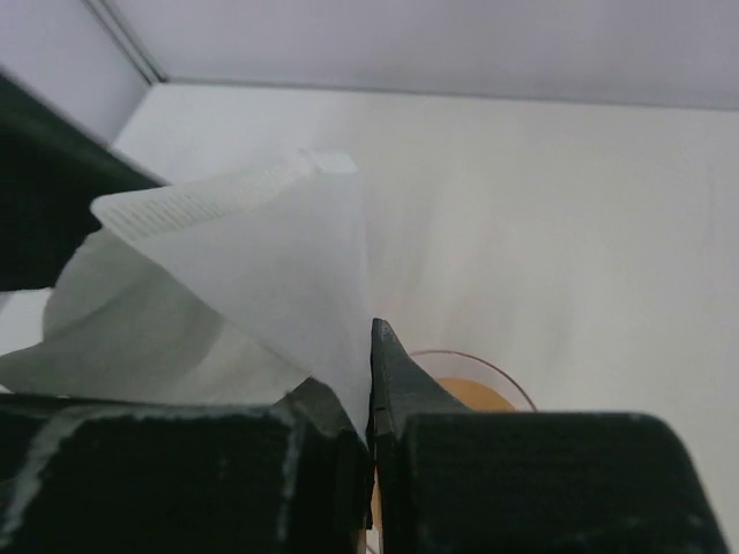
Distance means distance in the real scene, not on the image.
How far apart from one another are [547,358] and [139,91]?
837 mm

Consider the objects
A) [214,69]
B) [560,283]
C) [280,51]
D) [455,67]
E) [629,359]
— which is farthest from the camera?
[214,69]

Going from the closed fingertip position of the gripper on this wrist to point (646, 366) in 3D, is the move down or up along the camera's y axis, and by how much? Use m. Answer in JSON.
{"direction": "down", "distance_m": 0.074}

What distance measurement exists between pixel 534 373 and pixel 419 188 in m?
0.270

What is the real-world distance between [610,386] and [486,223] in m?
0.222

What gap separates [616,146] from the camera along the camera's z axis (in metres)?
0.553

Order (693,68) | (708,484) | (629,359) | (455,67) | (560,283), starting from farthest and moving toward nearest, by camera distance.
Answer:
(455,67) → (693,68) → (560,283) → (629,359) → (708,484)

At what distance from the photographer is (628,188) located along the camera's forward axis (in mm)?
520

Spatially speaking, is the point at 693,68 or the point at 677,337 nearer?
the point at 677,337

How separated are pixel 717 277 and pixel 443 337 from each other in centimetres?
28.4

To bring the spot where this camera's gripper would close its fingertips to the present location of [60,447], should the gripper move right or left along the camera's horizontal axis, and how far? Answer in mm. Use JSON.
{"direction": "left", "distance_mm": 22}

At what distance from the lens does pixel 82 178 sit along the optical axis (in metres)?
0.095

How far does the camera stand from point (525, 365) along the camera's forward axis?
1.476ft

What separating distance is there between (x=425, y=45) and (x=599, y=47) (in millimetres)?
220

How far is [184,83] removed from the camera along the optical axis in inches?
32.48

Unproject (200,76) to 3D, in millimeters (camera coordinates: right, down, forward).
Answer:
(-303, -352, 819)

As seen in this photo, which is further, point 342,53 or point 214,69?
point 214,69

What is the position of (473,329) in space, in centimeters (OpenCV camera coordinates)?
(11.1, 6.1, 47.9)

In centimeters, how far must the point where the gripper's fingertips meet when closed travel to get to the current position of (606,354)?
37.7

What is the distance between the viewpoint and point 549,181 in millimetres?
548

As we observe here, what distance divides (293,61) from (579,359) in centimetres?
59.8

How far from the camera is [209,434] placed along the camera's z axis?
0.113 ft

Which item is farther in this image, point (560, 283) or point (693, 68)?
point (693, 68)

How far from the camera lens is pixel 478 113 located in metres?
0.628

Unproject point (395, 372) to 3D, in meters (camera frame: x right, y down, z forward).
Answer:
(0.006, 0.022, 0.099)

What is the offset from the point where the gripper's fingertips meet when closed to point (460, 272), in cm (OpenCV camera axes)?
(10.5, -1.6, 36.6)

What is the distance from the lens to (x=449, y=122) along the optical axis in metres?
0.631
